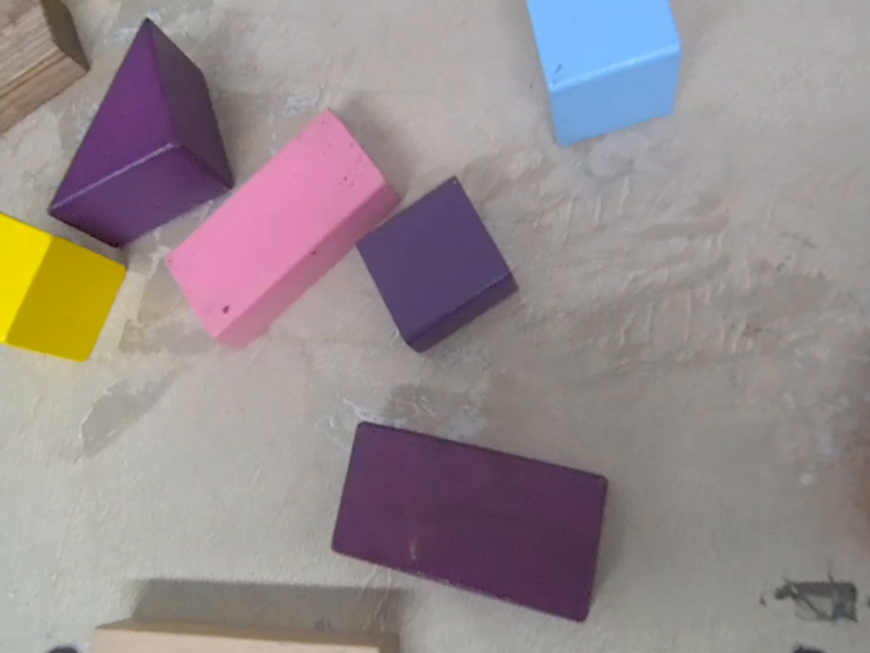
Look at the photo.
> If you push the purple wedge toward the centre of the photo, on which side of it are you, right or left?
left
> Which way, right or left in the camera's view, would the purple bar @ <469, 521> move if kicked on the side turned toward the pink bar @ <281, 226>?
right
> Which side edge of the image is the purple wedge not close to, left or right?
right
> When shrinking the frame from the right edge only, which survives the crop longest, the purple bar @ <469, 521> or the pink bar @ <281, 226>?
the pink bar
